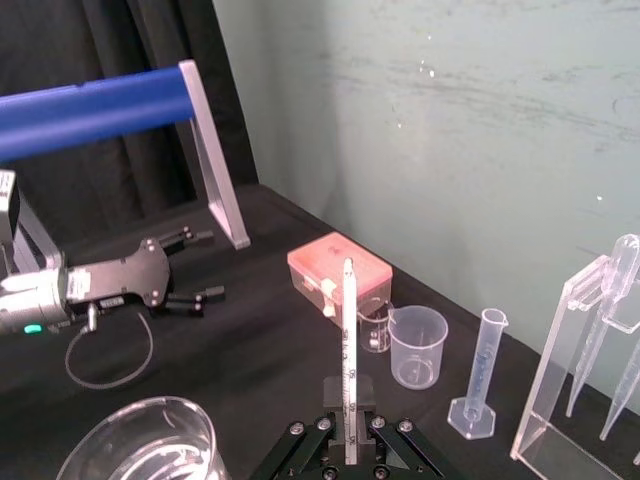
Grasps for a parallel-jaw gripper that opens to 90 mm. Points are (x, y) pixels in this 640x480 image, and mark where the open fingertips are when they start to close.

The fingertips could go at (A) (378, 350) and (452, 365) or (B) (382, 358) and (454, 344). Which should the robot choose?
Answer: B

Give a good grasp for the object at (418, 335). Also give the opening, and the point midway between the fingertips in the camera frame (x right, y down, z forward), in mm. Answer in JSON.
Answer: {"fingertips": [[381, 345], [452, 348]], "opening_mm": 69, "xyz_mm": [92, 100, 390]}

